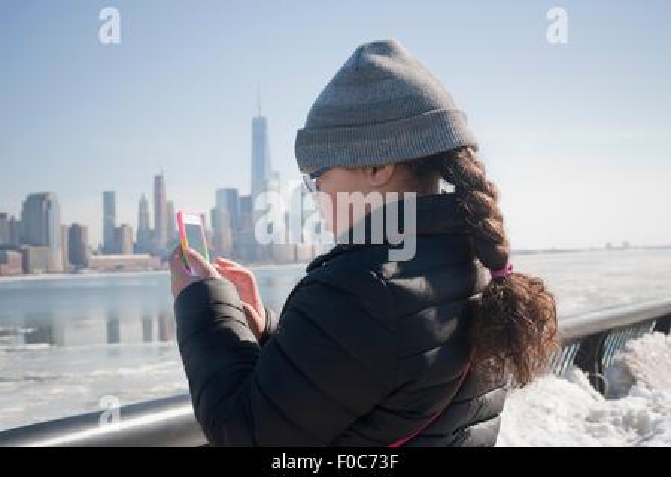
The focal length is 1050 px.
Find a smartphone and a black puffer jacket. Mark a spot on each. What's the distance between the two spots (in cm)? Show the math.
Smartphone: pixel (191, 234), depth ≈ 170.8 cm
Black puffer jacket: pixel (348, 349), depth ≈ 137.6 cm
Difference across the image ≈ 29.4 cm
Depth difference = 170.8 − 137.6 = 33.2 cm
Straight-line distance = √(difference across the image² + depth difference²) = √(29.4² + 33.2²) = 44.3 cm
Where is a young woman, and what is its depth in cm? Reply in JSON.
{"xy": [372, 300], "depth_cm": 138.1}
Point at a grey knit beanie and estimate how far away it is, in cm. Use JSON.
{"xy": [380, 114], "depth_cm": 149.2}
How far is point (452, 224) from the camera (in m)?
1.498
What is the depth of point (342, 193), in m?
1.526
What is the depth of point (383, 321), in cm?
138.3
